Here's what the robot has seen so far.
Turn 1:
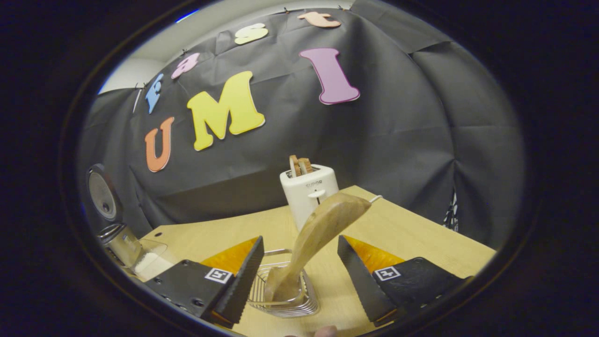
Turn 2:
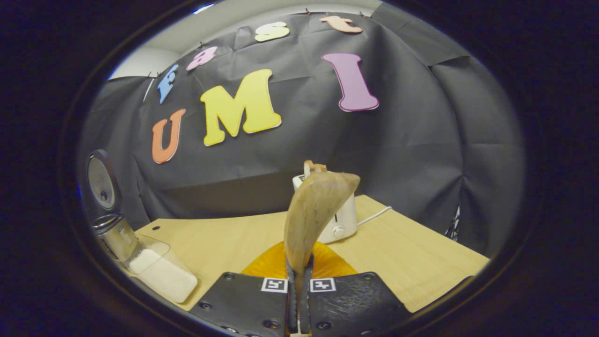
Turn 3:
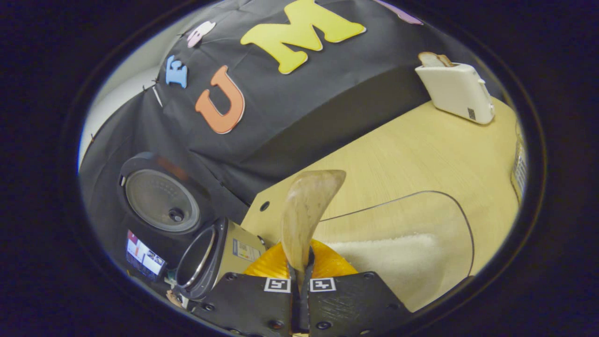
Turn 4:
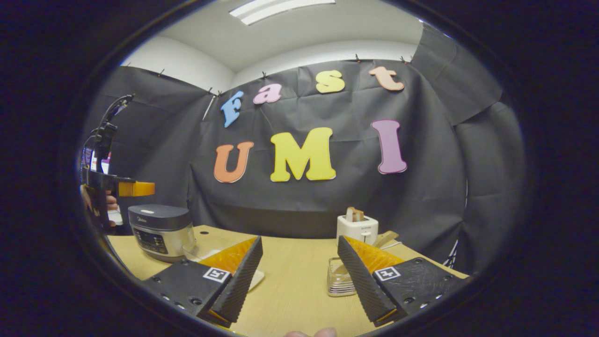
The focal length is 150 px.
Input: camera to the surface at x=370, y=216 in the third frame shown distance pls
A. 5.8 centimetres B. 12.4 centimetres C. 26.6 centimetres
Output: C.
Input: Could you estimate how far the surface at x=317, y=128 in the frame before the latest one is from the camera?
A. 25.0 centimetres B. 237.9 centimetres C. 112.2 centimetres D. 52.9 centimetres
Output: D.
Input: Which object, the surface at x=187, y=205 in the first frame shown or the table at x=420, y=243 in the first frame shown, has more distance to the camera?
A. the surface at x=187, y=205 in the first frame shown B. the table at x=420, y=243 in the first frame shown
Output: A.
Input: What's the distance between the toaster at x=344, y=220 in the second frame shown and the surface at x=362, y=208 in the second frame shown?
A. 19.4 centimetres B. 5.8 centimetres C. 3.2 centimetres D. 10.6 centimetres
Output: A.
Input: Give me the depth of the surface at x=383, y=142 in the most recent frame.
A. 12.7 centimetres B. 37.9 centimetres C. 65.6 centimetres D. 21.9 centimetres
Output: C.
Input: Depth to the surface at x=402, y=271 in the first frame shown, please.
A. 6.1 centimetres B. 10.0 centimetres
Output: A.
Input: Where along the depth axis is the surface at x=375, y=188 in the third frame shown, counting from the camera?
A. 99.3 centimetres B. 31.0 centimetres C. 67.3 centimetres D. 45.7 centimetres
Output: B.
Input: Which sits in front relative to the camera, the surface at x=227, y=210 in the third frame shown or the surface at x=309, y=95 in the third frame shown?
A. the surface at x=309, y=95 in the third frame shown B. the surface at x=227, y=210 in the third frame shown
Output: A.
